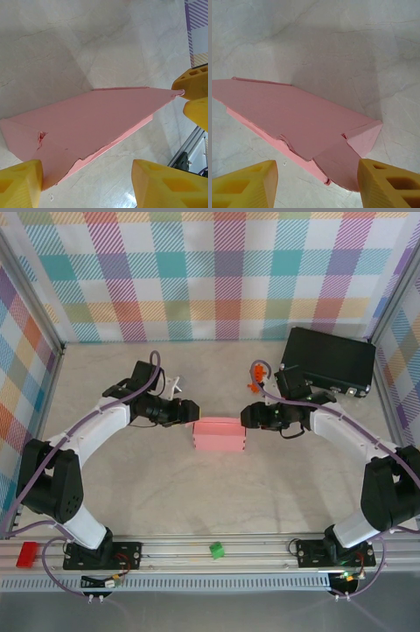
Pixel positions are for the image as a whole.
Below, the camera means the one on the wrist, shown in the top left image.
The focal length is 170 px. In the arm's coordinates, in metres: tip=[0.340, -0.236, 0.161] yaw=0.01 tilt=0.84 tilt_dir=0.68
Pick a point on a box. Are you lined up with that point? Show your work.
Box: pixel (88, 125)
Spot straight below the gripper: (30, 147)
Error right in the picture ≈ 0.025 m
Error up in the picture ≈ 0.021 m
Picture right, in the arm's axes = (cos(yaw), sin(yaw)) = (cos(0.01), sin(0.01)) = (1.000, 0.010)
Picture up, in the arm's axes = (-sin(yaw), cos(yaw)) = (-0.010, 1.000)
Move = error right * picture right + error up * picture up = 0.025 * (1.000, 0.010) + 0.021 * (-0.010, 1.000) = (0.025, 0.021) m
Goal = tip + move = (0.340, -0.236) + (0.025, 0.021) = (0.365, -0.215) m
Distance to move = sqrt(0.025^2 + 0.021^2) = 0.033 m
Lined up (within 0.02 m)? 0.033 >= 0.02, so no
